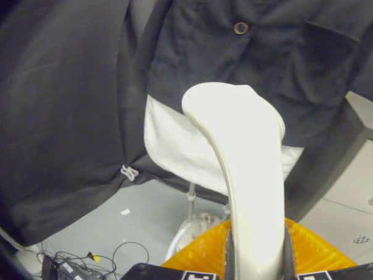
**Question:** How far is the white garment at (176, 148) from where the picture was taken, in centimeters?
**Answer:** Roughly 41.9 centimeters.

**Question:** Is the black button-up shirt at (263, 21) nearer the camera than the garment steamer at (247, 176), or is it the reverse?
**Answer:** The garment steamer is nearer.

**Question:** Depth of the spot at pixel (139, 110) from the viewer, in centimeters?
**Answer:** Depth: 116.0 centimeters.

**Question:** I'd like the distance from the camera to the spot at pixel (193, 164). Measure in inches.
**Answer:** The spot at pixel (193, 164) sits about 16.5 inches away.

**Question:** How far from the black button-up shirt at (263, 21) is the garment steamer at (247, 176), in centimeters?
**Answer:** The distance is about 28.4 centimeters.

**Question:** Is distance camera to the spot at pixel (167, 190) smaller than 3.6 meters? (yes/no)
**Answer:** Yes

